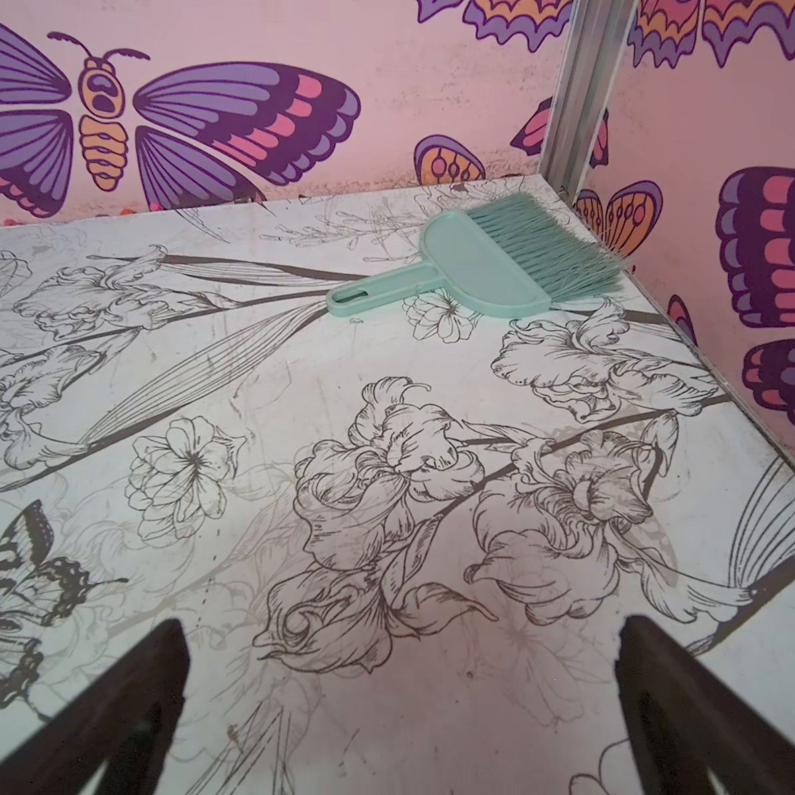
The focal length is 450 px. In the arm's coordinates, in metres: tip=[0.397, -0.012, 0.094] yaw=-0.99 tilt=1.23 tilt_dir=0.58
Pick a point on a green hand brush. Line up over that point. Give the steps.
Green hand brush: at (488, 265)
Where the gripper would land: (398, 723)
Error right in the image ~ 0.060 m
Error up in the image ~ 0.251 m
Image right, in the arm's axes = (cos(yaw), sin(yaw)) = (cos(-0.99), sin(-0.99)) = (0.549, -0.836)
Image up, in the arm's axes = (-sin(yaw), cos(yaw)) = (0.836, 0.549)
Move = error right * image right + error up * image up = 0.060 * (0.549, -0.836) + 0.251 * (0.836, 0.549) = (0.243, 0.088) m
New position = tip + move = (0.397, -0.012) + (0.243, 0.088) = (0.640, 0.076) m
Distance to move = sqrt(0.243**2 + 0.088**2) = 0.258 m
Already lined up (within 0.02 m)? 0.258 >= 0.02, so no
